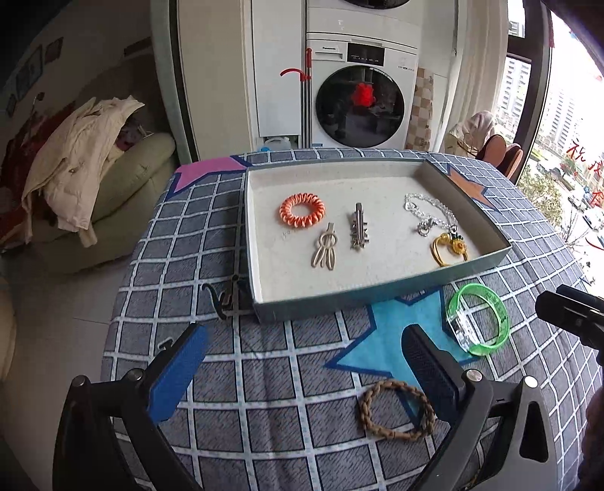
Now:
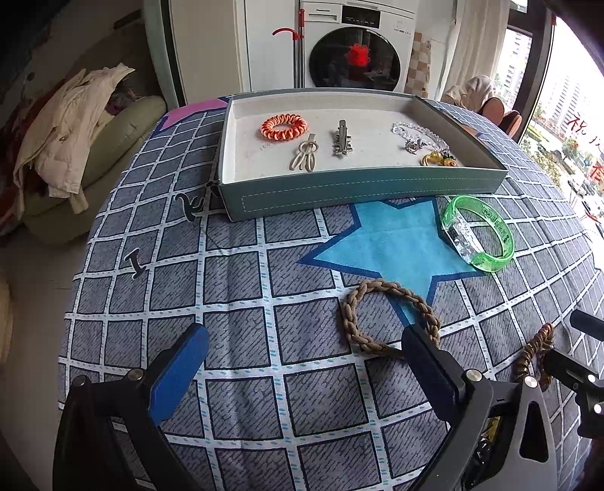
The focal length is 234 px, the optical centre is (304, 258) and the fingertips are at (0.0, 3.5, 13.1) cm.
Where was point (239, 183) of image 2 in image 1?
[271, 302]
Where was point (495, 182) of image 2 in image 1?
[498, 258]
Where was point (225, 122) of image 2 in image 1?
[243, 199]
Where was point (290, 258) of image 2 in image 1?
[317, 363]
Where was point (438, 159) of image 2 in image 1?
[447, 241]
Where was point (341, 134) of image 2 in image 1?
[357, 221]
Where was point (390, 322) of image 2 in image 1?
[396, 412]
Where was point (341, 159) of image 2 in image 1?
[358, 252]
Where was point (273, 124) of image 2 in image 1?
[292, 205]
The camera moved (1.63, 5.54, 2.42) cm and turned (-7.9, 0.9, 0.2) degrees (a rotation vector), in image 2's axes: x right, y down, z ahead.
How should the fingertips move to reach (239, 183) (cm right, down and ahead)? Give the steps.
Same point in image 1: (271, 302)
Lens distortion: too large to triangulate
Estimated depth ≈ 13.7 cm
Right of the camera ≈ -4.0 cm
Down from the camera ≈ -4.7 cm
From the fingertips = (right, down, depth) - fingertips = (-4.0, -4.7, 13.7) - (0.0, 3.5, 13.1) = (-4.0, -8.2, 0.6) cm
If I closed now, would that point be between the fingertips? no
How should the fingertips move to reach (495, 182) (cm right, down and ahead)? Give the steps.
Same point in image 1: (498, 258)
Lens distortion: too large to triangulate
Estimated depth ≈ 18.2 cm
Right of the camera ≈ 20.9 cm
Down from the camera ≈ -8.3 cm
From the fingertips = (right, down, depth) - fingertips = (20.9, -8.3, 18.2) - (0.0, 3.5, 13.1) = (20.9, -11.8, 5.1) cm
If I closed now, would that point be between the fingertips? no
